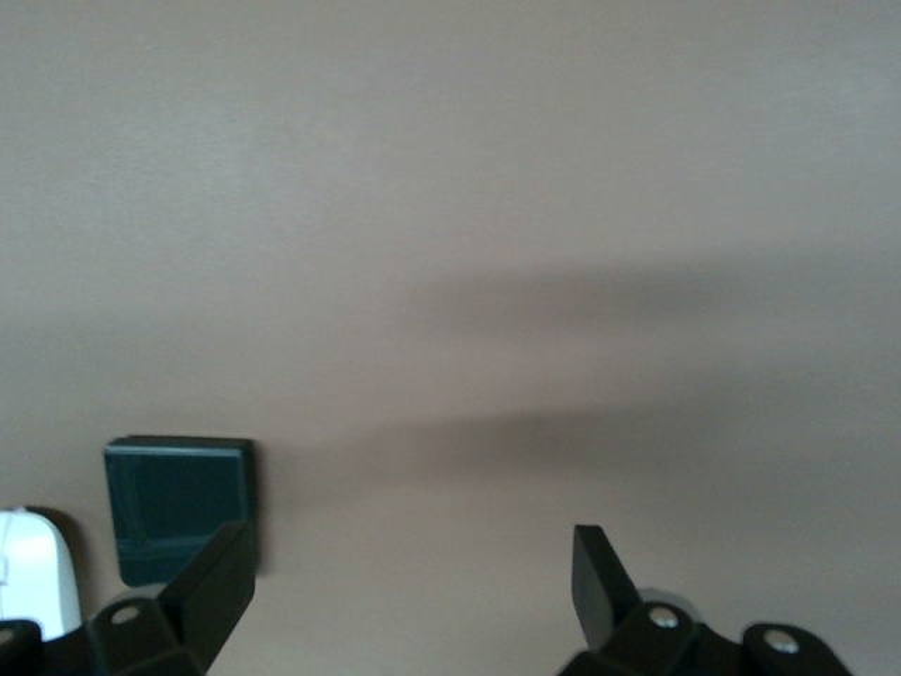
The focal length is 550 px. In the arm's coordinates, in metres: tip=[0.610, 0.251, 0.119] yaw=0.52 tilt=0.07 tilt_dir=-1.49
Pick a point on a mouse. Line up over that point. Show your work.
Mouse: at (34, 578)
Going straight down, the gripper lands at: (438, 410)
Error right in the picture ≈ -0.216 m
Error up in the picture ≈ -0.087 m
Picture right, in the arm's axes = (cos(yaw), sin(yaw)) = (cos(0.52), sin(0.52)) = (0.868, 0.497)
Picture up, in the arm's axes = (-sin(yaw), cos(yaw)) = (-0.497, 0.868)
Move = error right · picture right + error up · picture up = -0.216 · (0.868, 0.497) + (-0.087) · (-0.497, 0.868) = (-0.144, -0.183) m
Goal = tip + move = (0.610, 0.251) + (-0.144, -0.183) = (0.466, 0.068) m
Distance to move = √((-0.144)² + (-0.183)²) = 0.233 m
Lined up already (within 0.02 m)? 0.233 ≥ 0.02, so no
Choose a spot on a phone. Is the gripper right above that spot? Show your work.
Phone: at (180, 504)
Going straight down, the gripper lands at: (438, 410)
Error right in the picture ≈ -0.135 m
Error up in the picture ≈ -0.047 m
Picture right, in the arm's axes = (cos(yaw), sin(yaw)) = (cos(0.52), sin(0.52)) = (0.868, 0.497)
Picture up, in the arm's axes = (-sin(yaw), cos(yaw)) = (-0.497, 0.868)
Move = error right · picture right + error up · picture up = -0.135 · (0.868, 0.497) + (-0.047) · (-0.497, 0.868) = (-0.094, -0.108) m
Goal = tip + move = (0.610, 0.251) + (-0.094, -0.108) = (0.516, 0.143) m
Distance to move = √((-0.094)² + (-0.108)²) = 0.143 m
Lined up (within 0.02 m)? 0.143 ≥ 0.02, so no
